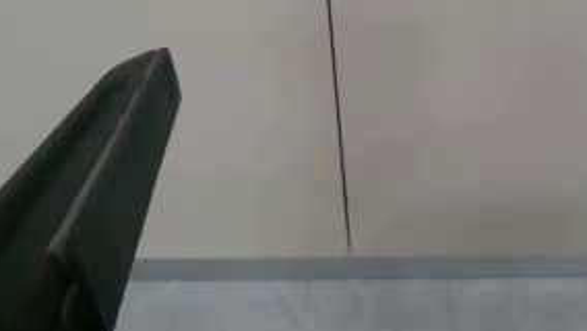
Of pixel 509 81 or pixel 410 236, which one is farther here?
pixel 410 236

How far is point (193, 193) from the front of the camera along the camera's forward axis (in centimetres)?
69.9

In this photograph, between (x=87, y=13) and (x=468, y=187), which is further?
(x=468, y=187)

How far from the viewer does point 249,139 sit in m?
0.640

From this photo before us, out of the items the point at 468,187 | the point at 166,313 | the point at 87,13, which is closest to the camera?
the point at 87,13

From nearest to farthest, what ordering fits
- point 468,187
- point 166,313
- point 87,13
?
1. point 87,13
2. point 468,187
3. point 166,313

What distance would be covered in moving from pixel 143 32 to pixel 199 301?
15.66 inches

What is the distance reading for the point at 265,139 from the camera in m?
0.638

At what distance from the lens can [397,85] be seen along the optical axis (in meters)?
0.583

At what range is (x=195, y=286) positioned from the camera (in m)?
0.869

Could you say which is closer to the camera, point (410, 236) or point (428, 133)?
point (428, 133)

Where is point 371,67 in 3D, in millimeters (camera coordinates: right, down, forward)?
(66, -86, 571)

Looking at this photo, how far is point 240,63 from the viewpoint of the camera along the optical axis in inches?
22.73

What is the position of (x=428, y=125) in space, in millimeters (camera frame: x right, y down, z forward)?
(125, -39, 612)

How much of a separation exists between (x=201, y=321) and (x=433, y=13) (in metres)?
0.489

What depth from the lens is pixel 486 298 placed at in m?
0.808

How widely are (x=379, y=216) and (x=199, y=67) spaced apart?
0.249 meters

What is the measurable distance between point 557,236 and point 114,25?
19.42 inches

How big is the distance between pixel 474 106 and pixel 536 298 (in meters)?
0.326

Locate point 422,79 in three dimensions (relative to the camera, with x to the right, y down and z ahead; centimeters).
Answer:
(11.3, -7.6, 57.6)

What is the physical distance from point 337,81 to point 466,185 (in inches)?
7.12

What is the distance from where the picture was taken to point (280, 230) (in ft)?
2.404

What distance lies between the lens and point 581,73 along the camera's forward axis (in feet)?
1.822
